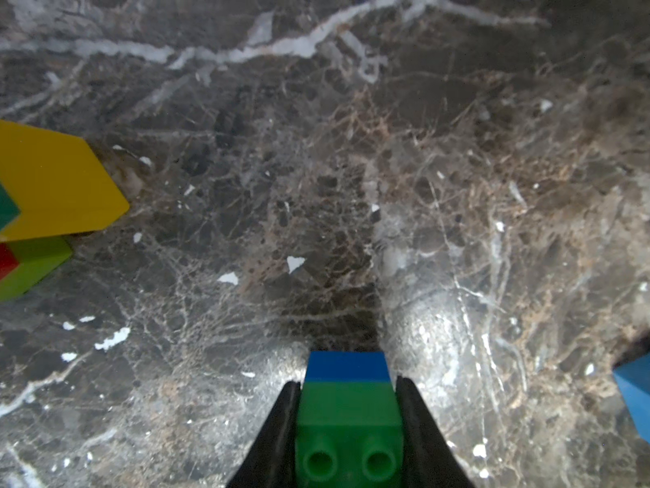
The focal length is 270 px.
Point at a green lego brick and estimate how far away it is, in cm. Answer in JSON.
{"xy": [350, 424], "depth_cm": 7.2}
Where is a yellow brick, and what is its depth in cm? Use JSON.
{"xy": [46, 168], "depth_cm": 8.8}
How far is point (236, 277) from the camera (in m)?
0.114
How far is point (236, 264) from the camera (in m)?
0.113
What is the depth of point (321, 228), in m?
0.110
